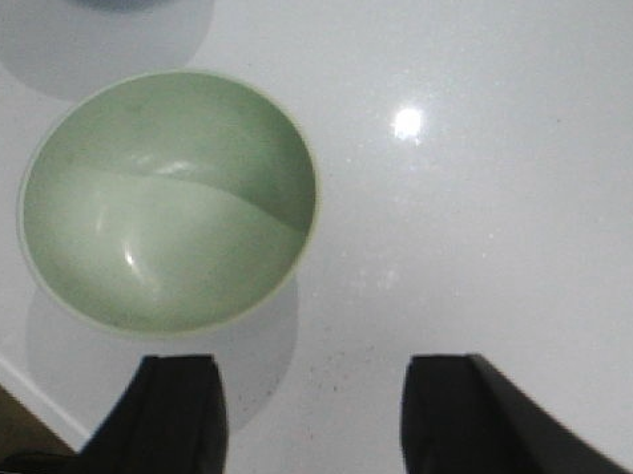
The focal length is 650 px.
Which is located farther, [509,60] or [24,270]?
[509,60]

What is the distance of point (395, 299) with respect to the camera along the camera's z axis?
0.334m

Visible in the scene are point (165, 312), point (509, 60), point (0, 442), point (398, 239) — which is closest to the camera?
point (165, 312)

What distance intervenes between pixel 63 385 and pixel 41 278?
0.236 feet

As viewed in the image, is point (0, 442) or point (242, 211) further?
point (0, 442)

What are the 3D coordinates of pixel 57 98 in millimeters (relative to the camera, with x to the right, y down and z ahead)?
(-150, -80, 377)

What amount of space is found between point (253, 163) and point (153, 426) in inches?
9.86

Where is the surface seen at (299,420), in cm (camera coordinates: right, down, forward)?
(-0.8, 8.7, 31.2)

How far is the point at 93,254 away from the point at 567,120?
26.7cm

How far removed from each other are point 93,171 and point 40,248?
0.053m

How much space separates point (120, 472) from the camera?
0.082m

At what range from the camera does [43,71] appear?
1.260 ft

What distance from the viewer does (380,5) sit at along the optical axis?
1.321ft

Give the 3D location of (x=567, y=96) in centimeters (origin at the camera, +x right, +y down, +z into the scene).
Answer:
(14.3, -8.1, 38.0)

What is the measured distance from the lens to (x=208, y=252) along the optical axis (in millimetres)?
338

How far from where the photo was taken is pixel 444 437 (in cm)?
9.0

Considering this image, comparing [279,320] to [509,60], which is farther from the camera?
[509,60]

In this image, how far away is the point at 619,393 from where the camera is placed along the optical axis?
0.318 m

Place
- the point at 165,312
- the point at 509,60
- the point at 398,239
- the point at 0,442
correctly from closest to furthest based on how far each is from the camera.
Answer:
the point at 165,312 < the point at 398,239 < the point at 509,60 < the point at 0,442

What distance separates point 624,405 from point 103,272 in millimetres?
258

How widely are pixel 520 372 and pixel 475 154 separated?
12.0 centimetres

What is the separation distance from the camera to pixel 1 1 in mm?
402

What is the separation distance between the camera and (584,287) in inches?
13.28
